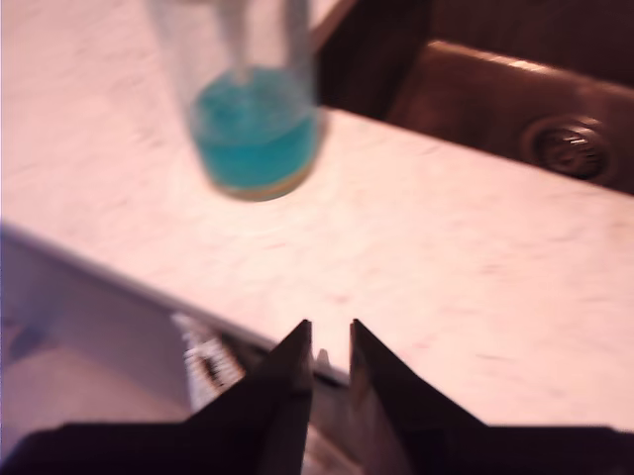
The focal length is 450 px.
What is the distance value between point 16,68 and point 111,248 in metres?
0.162

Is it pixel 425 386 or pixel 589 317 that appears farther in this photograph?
pixel 589 317

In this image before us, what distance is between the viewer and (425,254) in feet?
0.653

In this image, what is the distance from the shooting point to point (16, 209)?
0.220m

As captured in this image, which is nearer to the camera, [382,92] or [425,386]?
[425,386]

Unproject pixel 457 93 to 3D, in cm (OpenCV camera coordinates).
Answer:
(16.9, -18.2, 57.0)

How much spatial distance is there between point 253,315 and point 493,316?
0.321 ft

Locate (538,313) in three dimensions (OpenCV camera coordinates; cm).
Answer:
(8.7, 3.1, 18.3)

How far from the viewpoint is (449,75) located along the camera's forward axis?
1.921 feet

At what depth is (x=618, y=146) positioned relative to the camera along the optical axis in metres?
0.515

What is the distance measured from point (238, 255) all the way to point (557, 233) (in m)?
0.143

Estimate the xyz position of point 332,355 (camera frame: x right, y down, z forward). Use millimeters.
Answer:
(4, 46, 176)

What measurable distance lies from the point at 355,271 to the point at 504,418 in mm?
79

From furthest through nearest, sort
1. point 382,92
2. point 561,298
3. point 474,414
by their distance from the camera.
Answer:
point 382,92, point 561,298, point 474,414

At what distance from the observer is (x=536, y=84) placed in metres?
0.574

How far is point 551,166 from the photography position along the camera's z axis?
50.6 centimetres

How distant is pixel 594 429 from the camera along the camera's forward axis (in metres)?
0.057

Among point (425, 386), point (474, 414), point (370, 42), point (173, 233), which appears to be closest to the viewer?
point (425, 386)

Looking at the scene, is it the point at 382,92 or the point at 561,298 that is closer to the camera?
the point at 561,298

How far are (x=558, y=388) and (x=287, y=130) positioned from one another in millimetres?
145

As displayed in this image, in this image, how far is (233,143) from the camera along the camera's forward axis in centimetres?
18.7

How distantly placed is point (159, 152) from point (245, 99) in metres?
0.087

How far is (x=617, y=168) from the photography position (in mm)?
498
